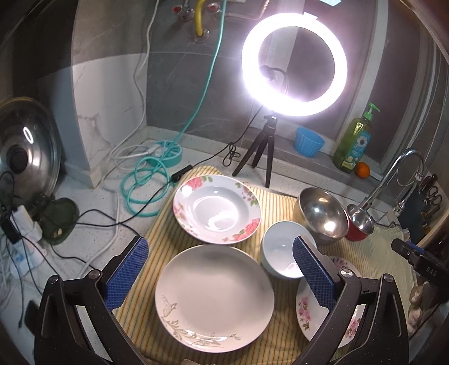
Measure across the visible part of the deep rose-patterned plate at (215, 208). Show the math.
Actual span: about 17.5 cm
Opposite edges: (172, 203), (261, 215)
Apparent span = sqrt((261 - 172)^2 + (215 - 203)^2) = 90 px
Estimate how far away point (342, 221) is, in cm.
32.4
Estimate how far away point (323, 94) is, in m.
0.317
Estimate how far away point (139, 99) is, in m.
0.467
